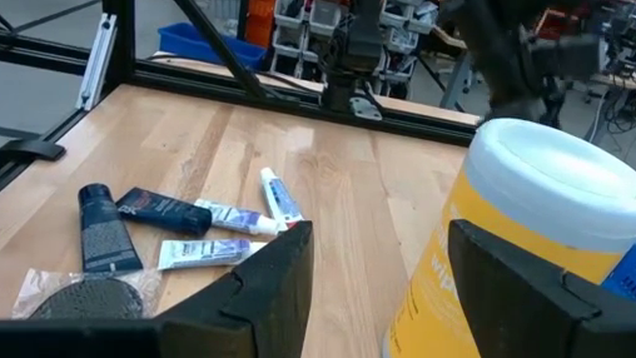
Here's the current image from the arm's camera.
distance from the dark bottle seen at <103, 227> to the grey packet seen at <87, 297>	73 millimeters
depth to the spot at pixel <337, 83>	696 millimeters
measured depth of the dark sachet seen at <164, 205>	421 millimeters
direct distance the dark sachet seen at <164, 205>–the spot at pixel <605, 127>	3171 millimeters
farther item, the grey packet seen at <87, 297> vs the dark bottle seen at <103, 227>	The dark bottle
depth of the spot at pixel <279, 212>	460 millimeters
